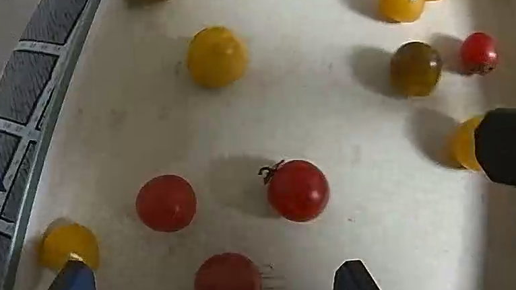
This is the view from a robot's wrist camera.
Prompt: Width of the small red tomato at pixel (297, 188) greater than 0.3 inches?
Response: Yes.

Prompt: What's the camera's distance to the small red tomato at pixel (297, 188) in inches? Leave out the unit.
Response: 5.5

